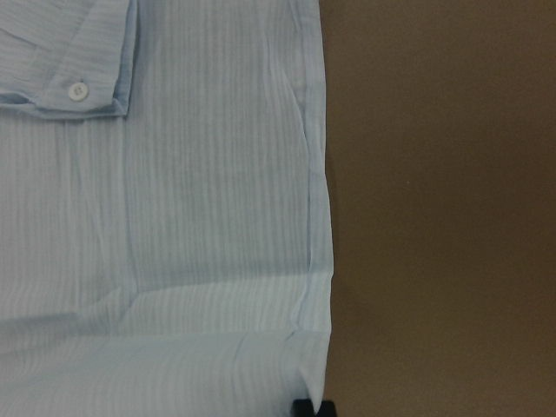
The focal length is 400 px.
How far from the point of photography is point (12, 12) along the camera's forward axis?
0.26m

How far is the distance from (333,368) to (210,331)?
7.9cm

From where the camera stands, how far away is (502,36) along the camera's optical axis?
23.6 cm

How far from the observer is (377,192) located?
244 millimetres

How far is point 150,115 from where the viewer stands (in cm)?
25.4

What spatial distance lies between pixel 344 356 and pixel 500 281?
10.4cm

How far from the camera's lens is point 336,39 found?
0.806ft

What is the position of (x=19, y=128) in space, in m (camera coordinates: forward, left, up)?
(0.263, 0.170, 0.052)

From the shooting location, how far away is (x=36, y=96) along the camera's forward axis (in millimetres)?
258

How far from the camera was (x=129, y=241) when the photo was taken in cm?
25.7

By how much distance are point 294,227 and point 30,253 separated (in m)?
0.17

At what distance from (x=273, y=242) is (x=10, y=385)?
176 millimetres

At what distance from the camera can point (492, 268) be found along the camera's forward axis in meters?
0.24

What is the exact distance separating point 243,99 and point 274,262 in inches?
4.05

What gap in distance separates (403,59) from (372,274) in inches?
5.18

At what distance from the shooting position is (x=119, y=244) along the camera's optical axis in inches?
10.16

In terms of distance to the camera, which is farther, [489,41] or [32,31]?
[32,31]

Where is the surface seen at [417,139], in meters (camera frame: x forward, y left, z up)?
(0.242, -0.083, 0.041)

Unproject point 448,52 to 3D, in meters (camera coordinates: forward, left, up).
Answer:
(0.239, -0.101, 0.092)

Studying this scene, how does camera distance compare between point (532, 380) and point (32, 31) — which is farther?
point (32, 31)
